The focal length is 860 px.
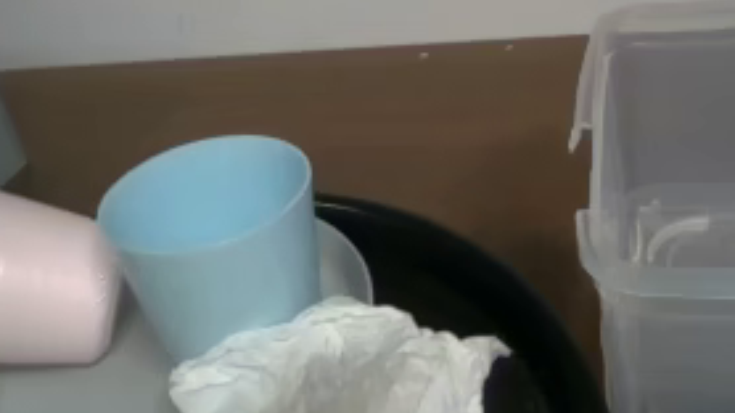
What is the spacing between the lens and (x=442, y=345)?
0.920 feet

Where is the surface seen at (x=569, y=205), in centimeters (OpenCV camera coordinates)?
(10.3, -0.1, 43.2)

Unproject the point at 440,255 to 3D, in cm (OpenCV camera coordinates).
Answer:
(3.3, 2.1, 38.6)

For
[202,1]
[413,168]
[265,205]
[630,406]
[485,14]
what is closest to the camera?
[630,406]

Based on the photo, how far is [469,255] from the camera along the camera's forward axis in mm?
377

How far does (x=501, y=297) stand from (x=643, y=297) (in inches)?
5.71

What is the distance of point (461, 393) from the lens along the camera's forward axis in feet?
0.87

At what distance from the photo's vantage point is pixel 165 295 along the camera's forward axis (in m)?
0.31

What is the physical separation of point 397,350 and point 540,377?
2.73 inches

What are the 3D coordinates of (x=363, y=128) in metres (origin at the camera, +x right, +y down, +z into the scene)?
(-0.002, -0.050, 0.539)

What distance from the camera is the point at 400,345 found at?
289mm

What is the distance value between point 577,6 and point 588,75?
299 mm

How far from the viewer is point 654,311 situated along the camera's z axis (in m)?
0.21

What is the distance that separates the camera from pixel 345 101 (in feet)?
1.88

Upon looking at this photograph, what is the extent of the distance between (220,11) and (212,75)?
5.1 cm

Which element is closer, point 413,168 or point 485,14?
point 413,168

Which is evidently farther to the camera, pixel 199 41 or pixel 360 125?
pixel 199 41

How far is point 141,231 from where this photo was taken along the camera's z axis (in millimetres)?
335

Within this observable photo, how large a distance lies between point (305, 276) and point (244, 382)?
42mm

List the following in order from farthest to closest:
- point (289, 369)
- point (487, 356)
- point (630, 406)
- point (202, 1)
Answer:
point (202, 1), point (289, 369), point (487, 356), point (630, 406)

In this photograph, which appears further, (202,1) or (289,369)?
(202,1)

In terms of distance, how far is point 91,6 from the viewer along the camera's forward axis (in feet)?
2.23

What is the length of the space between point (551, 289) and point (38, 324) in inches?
8.24
